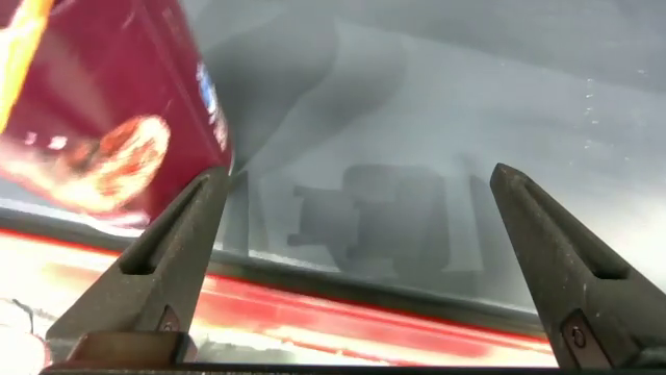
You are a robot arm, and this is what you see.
(1) The spot at pixel (524, 238) and the spot at pixel (227, 80): which of them is farther from the lens?
Solution: The spot at pixel (227, 80).
(2) Tell me how far it is between the spot at pixel (590, 69) and the spot at pixel (524, 238). Measure in meters.
Solution: Around 0.165 metres.
(3) From this vantage point, how far off is the spot at pixel (618, 267) in meters?
Solution: The spot at pixel (618, 267) sits about 0.081 metres away.
(4) Report the point-to-point distance between the spot at pixel (611, 84) and the spot at pixel (539, 248). Measure in meters.
Solution: Approximately 0.170 metres.
(5) Need depth of the spot at pixel (611, 84) from the camera. Measure in meters.
Solution: Roughly 0.203 metres from the viewpoint.
(6) Can you estimate how far the spot at pixel (227, 80) is from the spot at pixel (618, 267) in meters?
Solution: Straight line: 0.169 metres.
